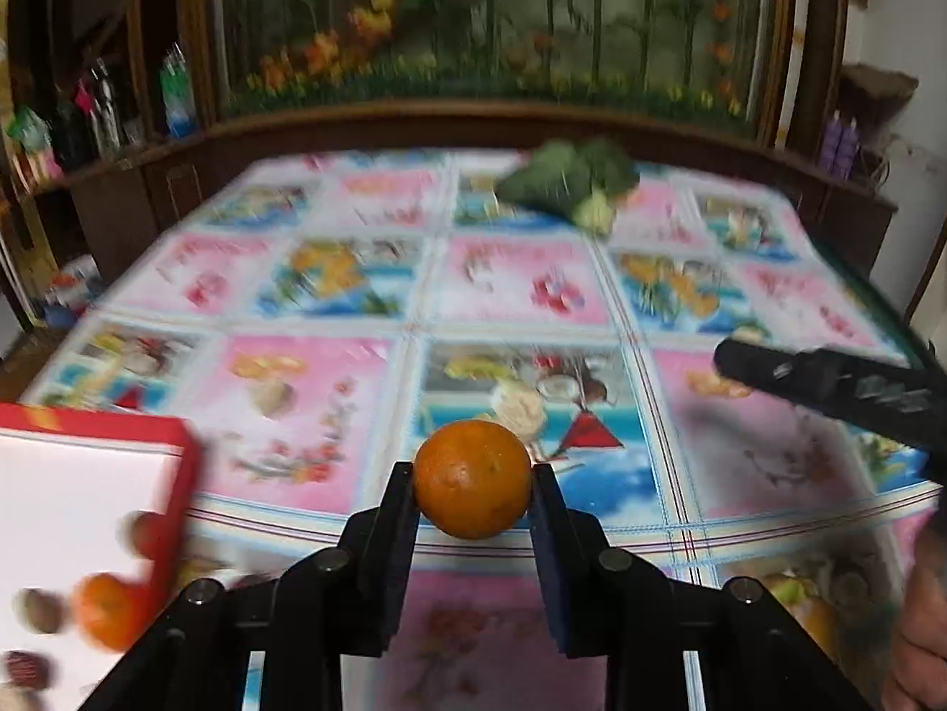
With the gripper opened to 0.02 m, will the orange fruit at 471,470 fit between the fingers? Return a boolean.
false
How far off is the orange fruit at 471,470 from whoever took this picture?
10.8 cm.
